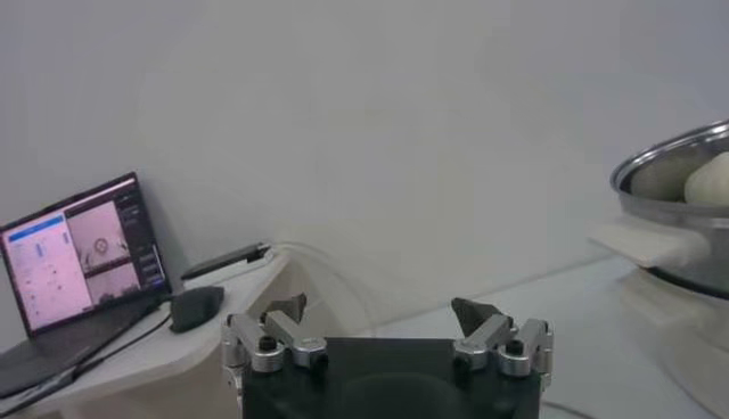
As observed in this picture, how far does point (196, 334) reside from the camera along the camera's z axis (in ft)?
1.555

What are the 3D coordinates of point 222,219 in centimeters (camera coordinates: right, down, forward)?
(-28.8, 0.7, 76.2)

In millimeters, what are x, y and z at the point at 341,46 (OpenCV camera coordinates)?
(-41, -297, 657)

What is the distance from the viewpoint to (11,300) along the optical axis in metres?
0.871

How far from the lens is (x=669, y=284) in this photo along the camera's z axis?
1.040ft

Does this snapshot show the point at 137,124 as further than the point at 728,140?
Yes

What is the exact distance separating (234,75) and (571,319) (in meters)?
0.698

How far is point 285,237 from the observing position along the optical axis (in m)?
0.749

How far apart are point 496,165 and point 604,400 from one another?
38.9 cm

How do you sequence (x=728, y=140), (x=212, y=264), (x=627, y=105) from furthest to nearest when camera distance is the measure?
(x=212, y=264) > (x=627, y=105) > (x=728, y=140)

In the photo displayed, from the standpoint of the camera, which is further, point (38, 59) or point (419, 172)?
point (38, 59)

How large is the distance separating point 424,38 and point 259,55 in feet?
0.976

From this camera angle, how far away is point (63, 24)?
725 millimetres

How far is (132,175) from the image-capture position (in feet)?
2.471

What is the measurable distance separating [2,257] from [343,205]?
786 millimetres

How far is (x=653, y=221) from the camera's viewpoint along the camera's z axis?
12.22 inches

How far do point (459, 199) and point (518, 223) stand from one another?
0.114 metres

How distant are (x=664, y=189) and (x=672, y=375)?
7.76 inches

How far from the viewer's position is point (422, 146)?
67.2 centimetres

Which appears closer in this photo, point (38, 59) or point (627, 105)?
point (627, 105)

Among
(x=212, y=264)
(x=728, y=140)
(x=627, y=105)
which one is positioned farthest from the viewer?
(x=212, y=264)

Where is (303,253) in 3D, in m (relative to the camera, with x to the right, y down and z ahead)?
(-0.122, 0.075, 0.749)

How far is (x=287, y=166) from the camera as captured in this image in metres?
0.717
